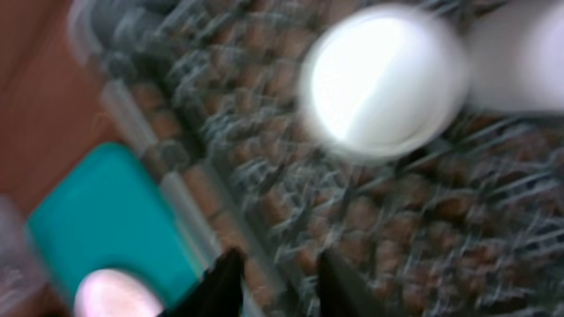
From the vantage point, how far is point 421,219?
27.9 centimetres

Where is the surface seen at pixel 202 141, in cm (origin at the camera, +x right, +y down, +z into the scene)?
(-8.1, -1.7, 30.1)

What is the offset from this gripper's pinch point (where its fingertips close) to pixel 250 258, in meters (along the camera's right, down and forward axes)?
(-0.027, 0.064, 0.182)

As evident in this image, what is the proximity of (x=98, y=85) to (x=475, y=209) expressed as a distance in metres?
0.47

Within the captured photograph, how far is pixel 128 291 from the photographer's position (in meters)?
0.45

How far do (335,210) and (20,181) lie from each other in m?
0.55

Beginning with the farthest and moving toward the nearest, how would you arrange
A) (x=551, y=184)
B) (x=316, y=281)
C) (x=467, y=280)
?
(x=316, y=281) > (x=467, y=280) > (x=551, y=184)

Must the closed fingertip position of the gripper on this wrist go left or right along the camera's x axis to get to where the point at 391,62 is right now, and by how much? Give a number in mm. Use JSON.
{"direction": "right", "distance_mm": 71}

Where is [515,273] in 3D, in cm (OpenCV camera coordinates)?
(21.8, 10.7, 26.1)

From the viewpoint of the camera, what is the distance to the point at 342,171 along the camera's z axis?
293 mm

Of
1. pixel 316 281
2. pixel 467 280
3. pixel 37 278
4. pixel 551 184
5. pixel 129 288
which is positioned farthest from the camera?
pixel 37 278

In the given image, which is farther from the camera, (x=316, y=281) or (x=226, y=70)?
(x=316, y=281)

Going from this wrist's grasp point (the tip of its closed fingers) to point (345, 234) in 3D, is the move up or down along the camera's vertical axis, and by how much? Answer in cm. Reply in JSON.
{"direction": "down", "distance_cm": 5.0}

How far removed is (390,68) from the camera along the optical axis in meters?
0.18

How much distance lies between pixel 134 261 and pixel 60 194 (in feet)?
0.53

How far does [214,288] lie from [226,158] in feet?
0.85

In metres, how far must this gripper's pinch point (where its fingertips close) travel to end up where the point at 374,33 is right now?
0.15

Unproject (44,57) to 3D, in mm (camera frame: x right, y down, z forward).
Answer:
(-340, -144, 410)

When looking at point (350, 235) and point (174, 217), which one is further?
point (174, 217)

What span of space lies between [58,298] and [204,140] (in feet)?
1.67

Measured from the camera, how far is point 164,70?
0.31m

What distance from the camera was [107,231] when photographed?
17.56 inches

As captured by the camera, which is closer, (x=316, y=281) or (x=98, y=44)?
(x=98, y=44)

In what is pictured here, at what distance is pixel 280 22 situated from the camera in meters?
0.28

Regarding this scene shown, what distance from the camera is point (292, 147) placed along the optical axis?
0.31m

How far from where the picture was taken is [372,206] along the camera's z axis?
0.962ft

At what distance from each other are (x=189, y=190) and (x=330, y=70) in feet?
0.52
